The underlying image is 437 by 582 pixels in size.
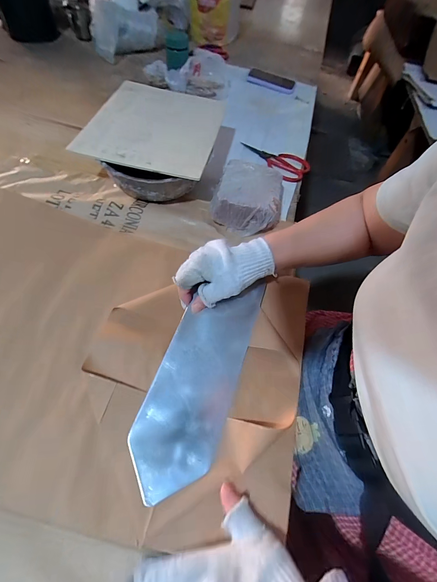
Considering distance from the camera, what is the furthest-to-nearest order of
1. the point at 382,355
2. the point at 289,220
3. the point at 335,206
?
the point at 289,220, the point at 335,206, the point at 382,355

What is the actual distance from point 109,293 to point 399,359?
0.366 meters

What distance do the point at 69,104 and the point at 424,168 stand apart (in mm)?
842

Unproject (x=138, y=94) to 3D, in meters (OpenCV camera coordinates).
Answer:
(-0.171, -0.423, 0.583)

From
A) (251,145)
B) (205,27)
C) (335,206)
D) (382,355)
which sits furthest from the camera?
(205,27)

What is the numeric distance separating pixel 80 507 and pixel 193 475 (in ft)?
0.377

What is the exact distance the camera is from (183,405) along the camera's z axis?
328mm

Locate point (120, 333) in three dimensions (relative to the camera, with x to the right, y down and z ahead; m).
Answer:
(-0.130, 0.057, 0.361)

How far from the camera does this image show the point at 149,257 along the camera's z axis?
0.444m

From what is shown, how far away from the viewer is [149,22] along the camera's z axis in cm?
94.0

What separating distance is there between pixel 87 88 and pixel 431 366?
987 mm

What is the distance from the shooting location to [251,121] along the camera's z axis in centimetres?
74.0

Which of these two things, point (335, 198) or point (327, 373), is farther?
point (335, 198)

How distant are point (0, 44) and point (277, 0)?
3.852ft

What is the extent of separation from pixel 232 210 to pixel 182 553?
45.7 cm

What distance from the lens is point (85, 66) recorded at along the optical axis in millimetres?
809

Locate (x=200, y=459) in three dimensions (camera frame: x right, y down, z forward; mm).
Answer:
(-20, 188, 302)

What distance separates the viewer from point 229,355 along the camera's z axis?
360mm

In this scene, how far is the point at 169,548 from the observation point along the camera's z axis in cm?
26.8

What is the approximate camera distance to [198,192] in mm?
543

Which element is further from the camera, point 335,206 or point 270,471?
point 335,206

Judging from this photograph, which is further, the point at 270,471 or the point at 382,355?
the point at 270,471

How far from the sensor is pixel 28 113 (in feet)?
2.203
